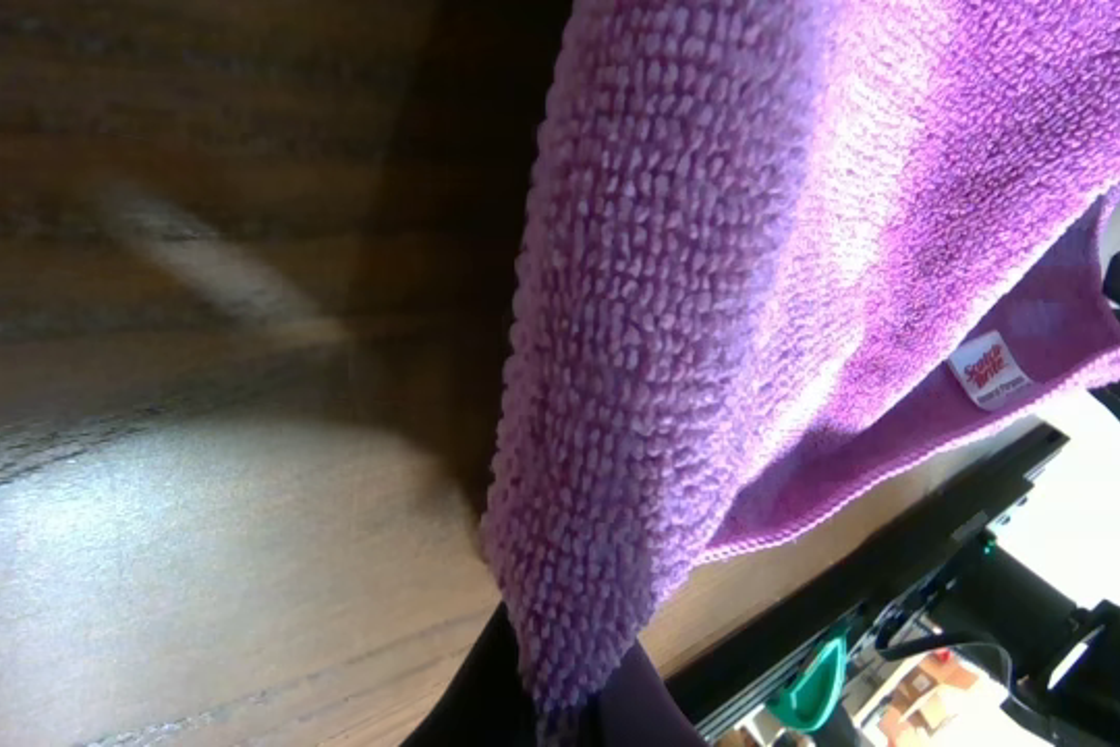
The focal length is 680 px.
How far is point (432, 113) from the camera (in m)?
0.070
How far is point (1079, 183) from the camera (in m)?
0.138
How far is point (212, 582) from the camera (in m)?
0.090
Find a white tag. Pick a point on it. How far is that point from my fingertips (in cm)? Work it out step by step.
Where the fingertips would meet: pixel (545, 613), depth: about 9.5 cm
White tag: pixel (984, 364), depth: about 20.4 cm
Forward = object depth - fingertip depth = 20.4 - 9.5 = 10.9 cm
Right of the fingertips: about 13.3 cm
Down from the fingertips: about -3.7 cm
Total distance = sqrt(forward^2 + right^2 + down^2) = sqrt(10.9^2 + 13.3^2 + (-3.7)^2) = 17.6 cm
